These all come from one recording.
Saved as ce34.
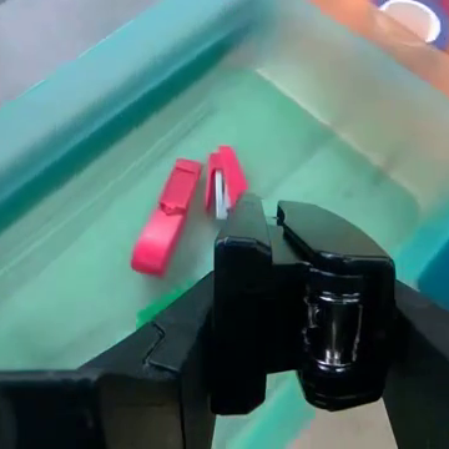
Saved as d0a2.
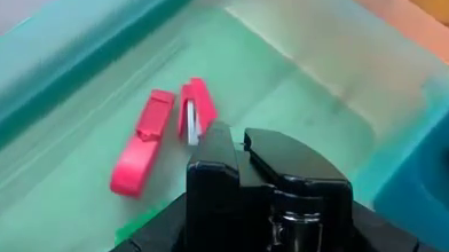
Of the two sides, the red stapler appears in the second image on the left.
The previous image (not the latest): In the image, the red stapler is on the left.
